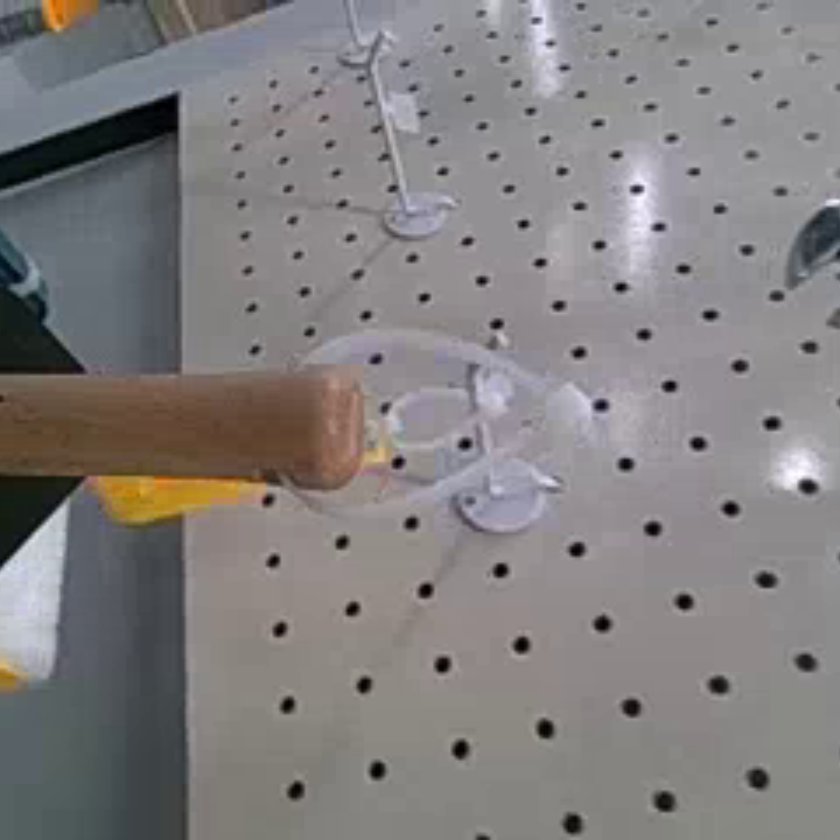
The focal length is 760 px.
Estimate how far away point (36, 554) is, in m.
0.247
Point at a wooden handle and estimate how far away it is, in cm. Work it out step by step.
Pixel: (225, 425)
Endpoints: (91, 376), (91, 474)
Span in the image = 474 - 376 = 98 px
Actual span ≈ 1.4 cm
Depth = focal length · actual span / span in the image = 760 · 1.4 / 98 = 10.9 cm
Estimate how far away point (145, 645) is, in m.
0.339
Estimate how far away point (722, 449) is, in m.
0.289
